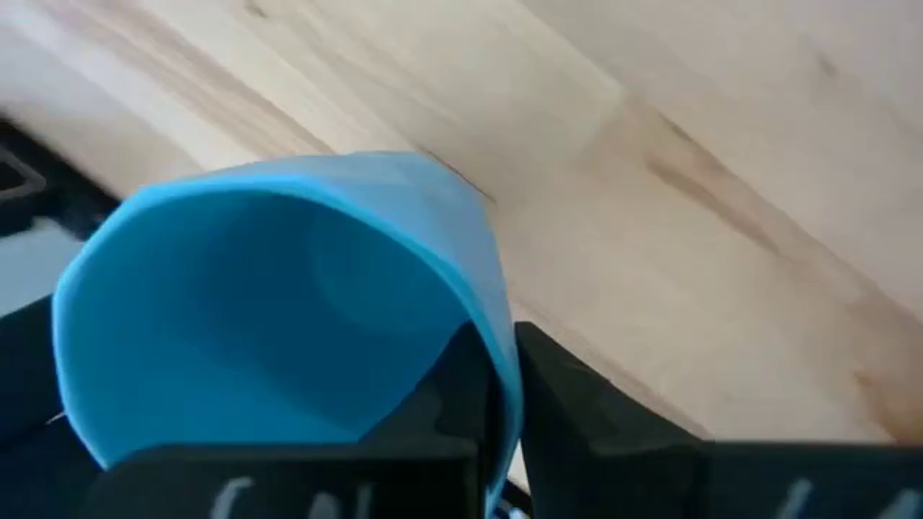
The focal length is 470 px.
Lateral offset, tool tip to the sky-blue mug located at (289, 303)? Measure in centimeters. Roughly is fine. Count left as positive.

7

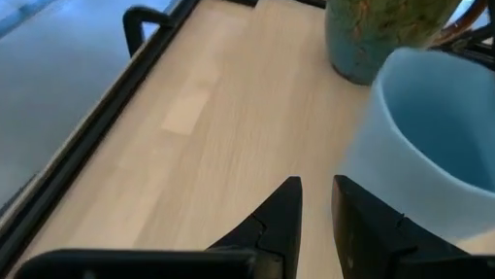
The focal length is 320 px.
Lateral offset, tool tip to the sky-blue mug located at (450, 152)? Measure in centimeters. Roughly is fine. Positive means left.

-9

